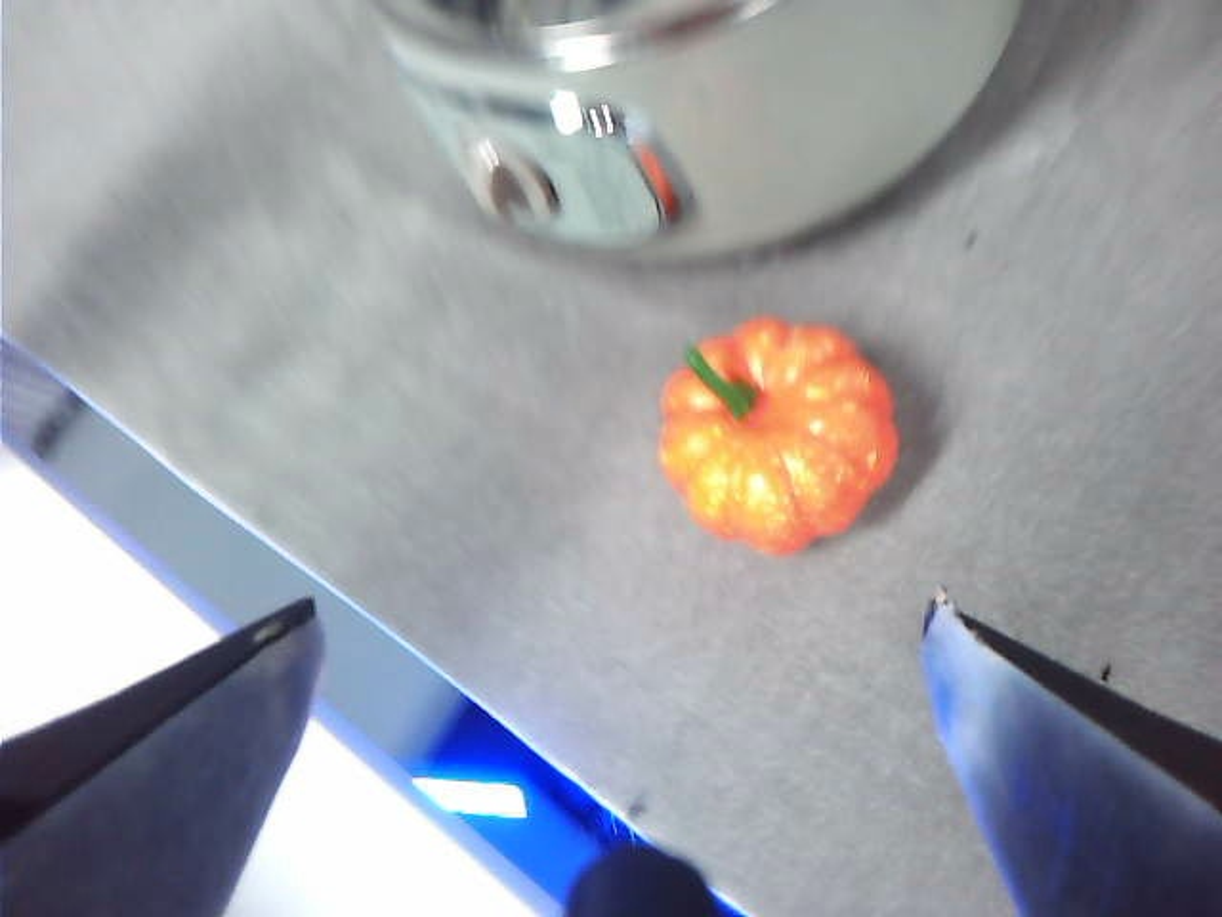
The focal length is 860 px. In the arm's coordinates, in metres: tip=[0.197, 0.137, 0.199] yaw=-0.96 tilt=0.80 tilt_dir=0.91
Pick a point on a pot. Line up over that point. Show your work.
Pot: at (726, 106)
Going straight down, the gripper lands at: (777, 727)
Error right in the image ~ 0.008 m (measured parallel to the ground, though from here the point appears left of the landing spot)
Error up in the image ~ 0.173 m
Image right, in the arm's axes = (cos(yaw), sin(yaw)) = (cos(-0.96), sin(-0.96)) = (0.574, -0.819)
Image up, in the arm's axes = (-sin(yaw), cos(yaw)) = (0.819, 0.574)
Move = error right * image right + error up * image up = 0.008 * (0.574, -0.819) + 0.173 * (0.819, 0.574) = (0.146, 0.093) m
Target = tip + move = (0.197, 0.137) + (0.146, 0.093) = (0.343, 0.230) m
Distance to move = sqrt(0.146**2 + 0.093**2) = 0.173 m
Lined up to begin with (within 0.02 m)? 0.173 >= 0.02, so no
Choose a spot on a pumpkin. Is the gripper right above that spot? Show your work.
Pumpkin: at (781, 432)
Going straight down, the gripper lands at: (777, 727)
Error right in the image ~ 0.012 m
Error up in the image ~ 0.093 m
Image right, in the arm's axes = (cos(yaw), sin(yaw)) = (cos(-0.96), sin(-0.96)) = (0.574, -0.819)
Image up, in the arm's axes = (-sin(yaw), cos(yaw)) = (0.819, 0.574)
Move = error right * image right + error up * image up = 0.012 * (0.574, -0.819) + 0.093 * (0.819, 0.574) = (0.083, 0.044) m
Target = tip + move = (0.197, 0.137) + (0.083, 0.044) = (0.280, 0.181) m
Distance to move = sqrt(0.083**2 + 0.044**2) = 0.094 m
Lined up (within 0.02 m)? 0.094 >= 0.02, so no
